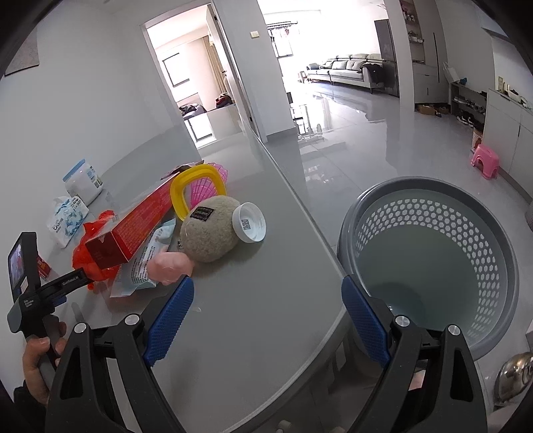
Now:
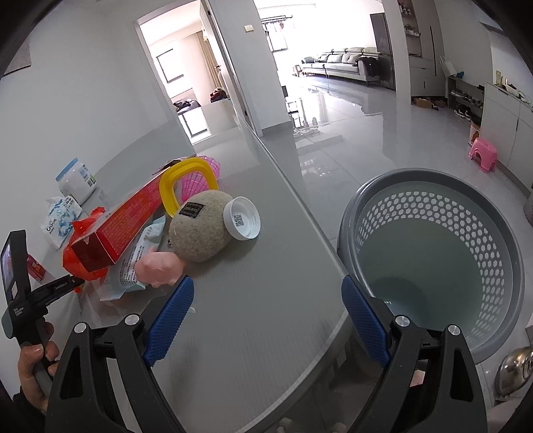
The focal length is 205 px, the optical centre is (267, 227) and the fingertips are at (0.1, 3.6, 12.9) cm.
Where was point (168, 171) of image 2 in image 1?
[178, 176]
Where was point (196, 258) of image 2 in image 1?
[205, 259]
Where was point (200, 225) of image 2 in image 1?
[210, 227]
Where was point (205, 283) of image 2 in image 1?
[210, 283]
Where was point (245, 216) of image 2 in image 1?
[251, 221]
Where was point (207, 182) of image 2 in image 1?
[215, 187]
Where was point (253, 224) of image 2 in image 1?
[258, 228]
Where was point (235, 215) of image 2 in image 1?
[242, 219]
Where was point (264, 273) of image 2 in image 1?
[269, 273]
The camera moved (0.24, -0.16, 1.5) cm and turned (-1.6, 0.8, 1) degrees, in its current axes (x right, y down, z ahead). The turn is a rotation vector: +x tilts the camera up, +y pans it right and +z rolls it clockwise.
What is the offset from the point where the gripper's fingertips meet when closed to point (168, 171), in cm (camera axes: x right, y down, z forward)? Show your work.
In image 1: (178, 176)
Lens distortion: too large to triangulate
Estimated depth ≈ 22.7 cm
Right of the camera ≈ -12.3 cm
Down from the camera ≈ -7.0 cm
From the fingertips = (right, down, depth) - fingertips = (-12.3, -7.0, 22.7) - (0.1, 3.6, 12.9) = (-12.4, -10.6, 9.8) cm
Between the fingers? no
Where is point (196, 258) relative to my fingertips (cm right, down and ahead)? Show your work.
In image 1: (205, 259)
Lens distortion: small
With the camera's turn undone = (205, 259) rotated by (1.6, -0.8, -1) degrees = (203, 254)
Disparity in x = 203 - 196 = 7 px, too small to triangulate
Estimated depth ≈ 18.1 cm
Right of the camera ≈ -6.7 cm
Down from the camera ≈ 2.9 cm
From the fingertips = (right, down, depth) - fingertips = (-6.7, 2.9, 18.1) - (0.1, 3.6, 12.9) = (-6.8, -0.7, 5.2) cm
Between the fingers? no
